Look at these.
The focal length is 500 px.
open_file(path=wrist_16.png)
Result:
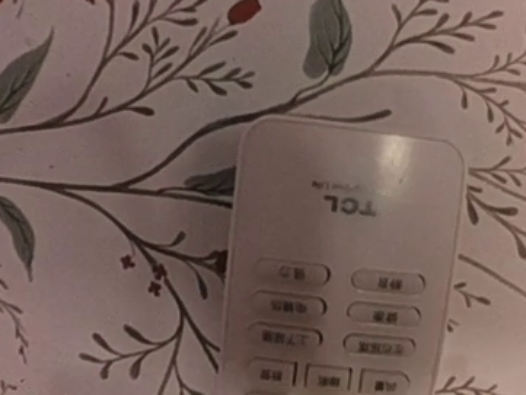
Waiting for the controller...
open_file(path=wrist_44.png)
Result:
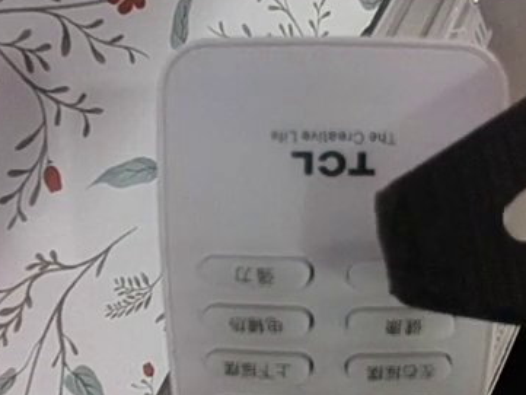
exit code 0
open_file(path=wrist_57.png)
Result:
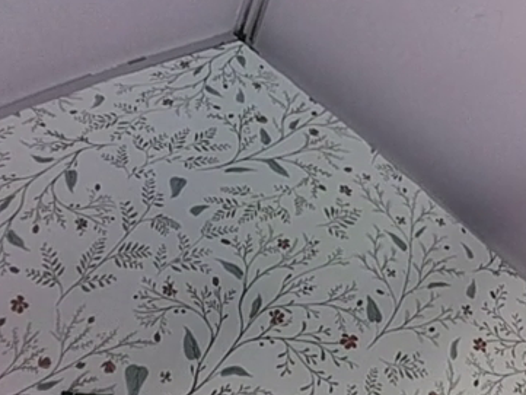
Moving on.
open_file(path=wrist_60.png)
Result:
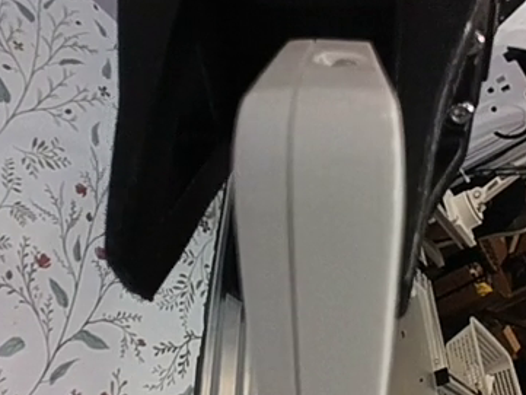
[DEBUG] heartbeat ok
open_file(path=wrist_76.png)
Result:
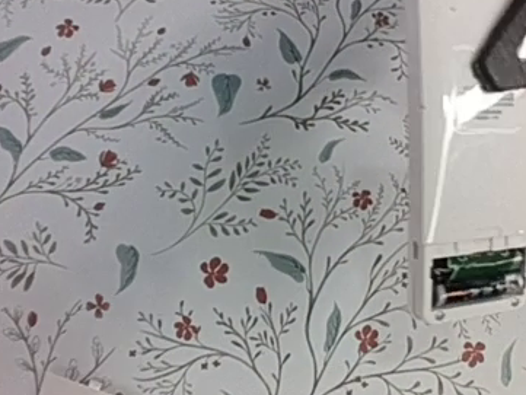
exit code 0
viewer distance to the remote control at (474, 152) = 0.170 m
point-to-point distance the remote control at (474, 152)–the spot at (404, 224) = 0.147 m
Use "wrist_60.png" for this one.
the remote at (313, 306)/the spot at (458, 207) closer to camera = The remote at (313, 306)
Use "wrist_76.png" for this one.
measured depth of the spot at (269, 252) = 0.289 m
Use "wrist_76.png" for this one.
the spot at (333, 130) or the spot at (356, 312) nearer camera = The spot at (356, 312)
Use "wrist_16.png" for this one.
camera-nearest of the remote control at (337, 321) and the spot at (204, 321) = The remote control at (337, 321)
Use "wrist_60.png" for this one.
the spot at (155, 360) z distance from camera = 0.379 m
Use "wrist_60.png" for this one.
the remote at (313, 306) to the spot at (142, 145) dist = 0.054 m
